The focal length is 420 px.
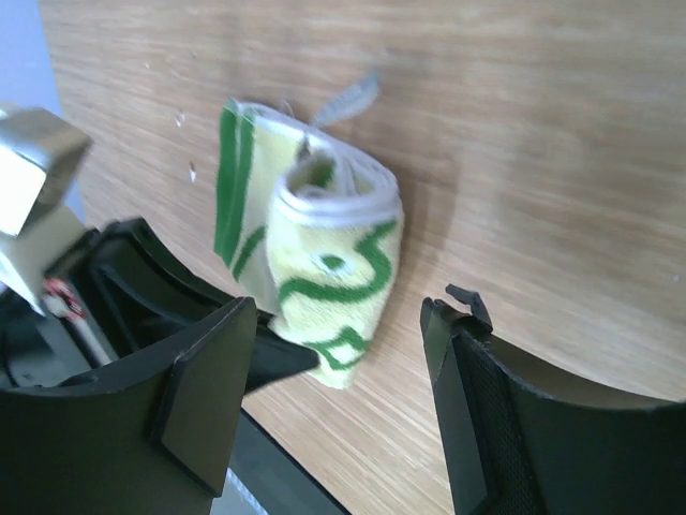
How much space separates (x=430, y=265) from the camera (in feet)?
0.670

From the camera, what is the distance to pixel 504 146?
16.3 cm

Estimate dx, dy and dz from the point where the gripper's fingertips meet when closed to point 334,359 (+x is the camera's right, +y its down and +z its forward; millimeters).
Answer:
(-2, 37, 77)

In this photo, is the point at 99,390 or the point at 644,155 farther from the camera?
the point at 644,155

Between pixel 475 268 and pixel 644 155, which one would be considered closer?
pixel 644 155

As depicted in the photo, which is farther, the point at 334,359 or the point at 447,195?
the point at 334,359

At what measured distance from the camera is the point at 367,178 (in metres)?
0.191

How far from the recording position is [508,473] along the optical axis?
74 millimetres

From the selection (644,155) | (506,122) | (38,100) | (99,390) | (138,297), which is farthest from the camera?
(38,100)

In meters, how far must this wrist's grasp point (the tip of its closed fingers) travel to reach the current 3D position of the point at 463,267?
0.072

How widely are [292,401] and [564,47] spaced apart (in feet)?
0.975

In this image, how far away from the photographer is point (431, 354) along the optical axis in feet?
0.463

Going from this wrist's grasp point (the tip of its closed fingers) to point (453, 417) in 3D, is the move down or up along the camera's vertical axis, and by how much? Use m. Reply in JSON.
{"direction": "down", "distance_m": 0.025}

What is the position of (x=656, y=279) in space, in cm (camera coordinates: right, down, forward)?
(10.5, 0.8, 14.0)

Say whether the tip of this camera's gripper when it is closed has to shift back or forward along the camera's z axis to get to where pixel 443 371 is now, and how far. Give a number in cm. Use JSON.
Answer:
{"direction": "back", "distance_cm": 2.6}

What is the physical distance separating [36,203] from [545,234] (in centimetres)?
19.9

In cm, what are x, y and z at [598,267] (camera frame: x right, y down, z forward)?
(9.2, 0.4, 15.1)

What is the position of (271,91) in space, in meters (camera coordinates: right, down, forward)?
(-0.043, -0.098, 0.248)

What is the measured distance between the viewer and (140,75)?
0.361 m

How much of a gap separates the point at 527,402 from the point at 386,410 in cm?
20.5

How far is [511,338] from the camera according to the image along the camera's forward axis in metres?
0.184

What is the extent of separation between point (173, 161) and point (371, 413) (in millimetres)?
265

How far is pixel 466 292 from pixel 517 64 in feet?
0.313

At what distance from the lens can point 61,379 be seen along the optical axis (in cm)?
19.2

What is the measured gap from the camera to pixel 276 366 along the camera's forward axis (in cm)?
23.0

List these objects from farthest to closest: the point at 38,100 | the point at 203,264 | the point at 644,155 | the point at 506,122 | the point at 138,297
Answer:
the point at 38,100, the point at 203,264, the point at 138,297, the point at 506,122, the point at 644,155

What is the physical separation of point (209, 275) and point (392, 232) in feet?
0.795
